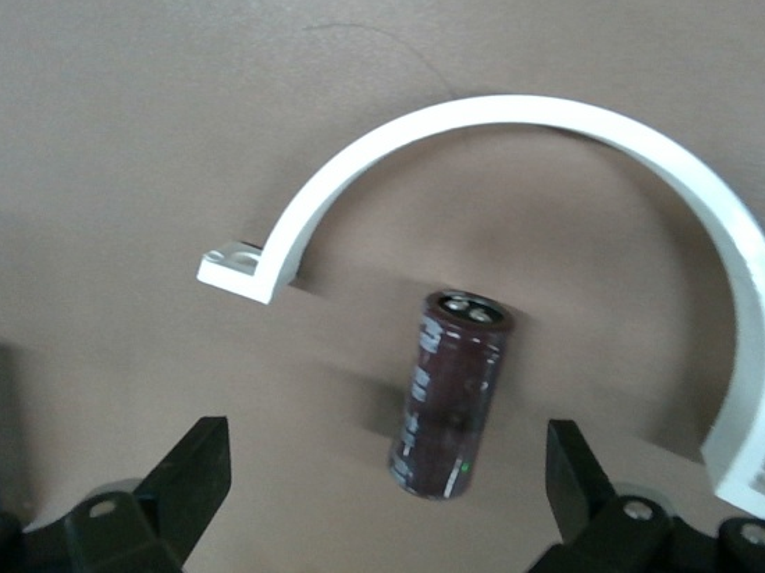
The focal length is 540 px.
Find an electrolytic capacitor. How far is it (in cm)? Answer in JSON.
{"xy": [449, 392], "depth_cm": 16.6}
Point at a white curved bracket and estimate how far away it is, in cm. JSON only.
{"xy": [718, 213], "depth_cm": 14.1}
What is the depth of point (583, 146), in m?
0.164
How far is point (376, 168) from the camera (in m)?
0.176
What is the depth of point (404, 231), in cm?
18.0
